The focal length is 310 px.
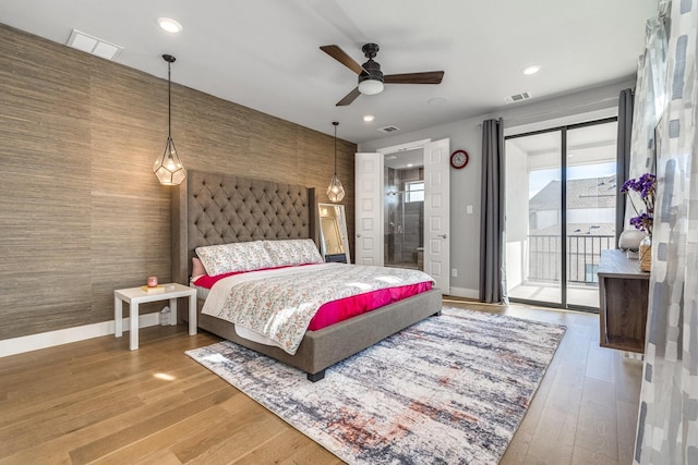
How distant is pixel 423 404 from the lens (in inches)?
72.1

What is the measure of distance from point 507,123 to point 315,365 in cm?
414

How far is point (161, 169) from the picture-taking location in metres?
3.18

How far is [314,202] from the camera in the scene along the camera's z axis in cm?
489

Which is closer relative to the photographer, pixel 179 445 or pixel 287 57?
pixel 179 445

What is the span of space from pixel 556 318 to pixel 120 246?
4.79 m

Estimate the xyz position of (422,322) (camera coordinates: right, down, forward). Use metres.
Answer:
(0.80, 0.99, 3.39)

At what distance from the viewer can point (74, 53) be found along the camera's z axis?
2854 mm

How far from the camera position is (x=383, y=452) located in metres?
1.44

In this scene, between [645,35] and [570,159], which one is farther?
[570,159]

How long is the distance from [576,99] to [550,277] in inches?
99.5

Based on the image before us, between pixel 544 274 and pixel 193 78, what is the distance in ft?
18.1

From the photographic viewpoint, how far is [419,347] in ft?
8.81

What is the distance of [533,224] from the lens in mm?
4672

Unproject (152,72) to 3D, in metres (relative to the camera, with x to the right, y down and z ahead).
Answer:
(-2.08, -1.70, 3.29)

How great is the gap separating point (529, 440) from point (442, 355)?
99 centimetres

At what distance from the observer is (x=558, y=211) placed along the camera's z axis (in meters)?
4.24

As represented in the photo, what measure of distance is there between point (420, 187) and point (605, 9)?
397 cm

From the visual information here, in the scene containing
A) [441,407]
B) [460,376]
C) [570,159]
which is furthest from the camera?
[570,159]

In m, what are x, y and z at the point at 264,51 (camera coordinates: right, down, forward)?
(-0.79, -1.68, 2.89)

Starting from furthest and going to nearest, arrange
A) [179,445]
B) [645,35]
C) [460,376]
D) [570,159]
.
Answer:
[570,159], [645,35], [460,376], [179,445]

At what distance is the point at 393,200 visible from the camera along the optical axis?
6.24m

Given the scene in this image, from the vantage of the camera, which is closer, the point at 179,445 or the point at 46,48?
the point at 179,445
